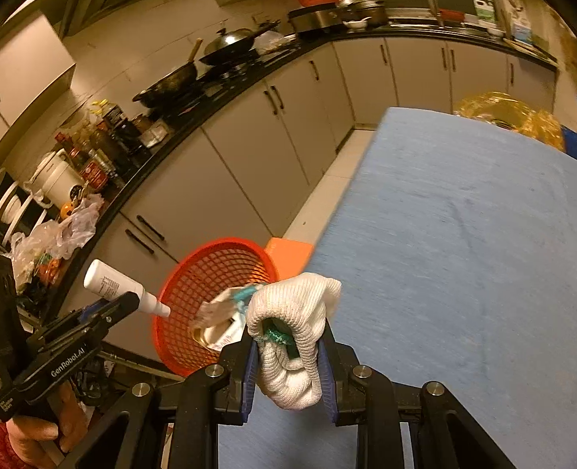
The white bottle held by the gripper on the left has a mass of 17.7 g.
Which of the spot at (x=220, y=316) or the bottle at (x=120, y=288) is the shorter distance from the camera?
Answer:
bottle
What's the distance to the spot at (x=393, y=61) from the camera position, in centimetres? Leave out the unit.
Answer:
112.8
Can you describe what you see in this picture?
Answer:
In a kitchen with pale cabinets and a dark counter, one black gripper holds a crumpled white item over a blue-grey table while another holds a white bottle near a round red-orange basket.
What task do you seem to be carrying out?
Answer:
You seem to be moving items into or out of a container on the table.
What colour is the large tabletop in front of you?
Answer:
The large tabletop is greyish blue.
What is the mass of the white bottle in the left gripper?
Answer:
17.7 g
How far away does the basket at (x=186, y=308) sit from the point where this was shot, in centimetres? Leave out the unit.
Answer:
37.8
